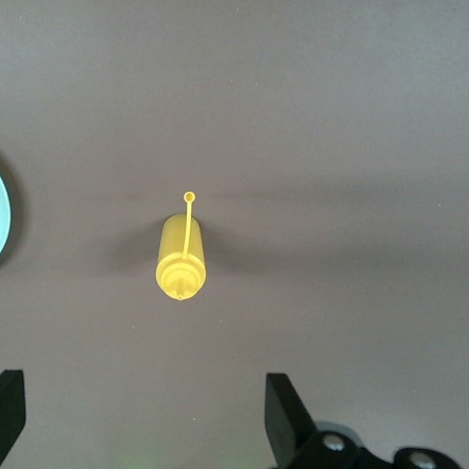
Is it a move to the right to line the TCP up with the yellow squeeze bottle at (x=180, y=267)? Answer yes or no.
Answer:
Yes.
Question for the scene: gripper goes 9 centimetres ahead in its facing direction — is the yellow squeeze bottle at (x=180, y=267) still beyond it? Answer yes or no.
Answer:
Yes.
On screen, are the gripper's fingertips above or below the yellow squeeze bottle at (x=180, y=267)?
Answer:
Below.
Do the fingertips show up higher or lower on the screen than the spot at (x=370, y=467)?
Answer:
Higher.
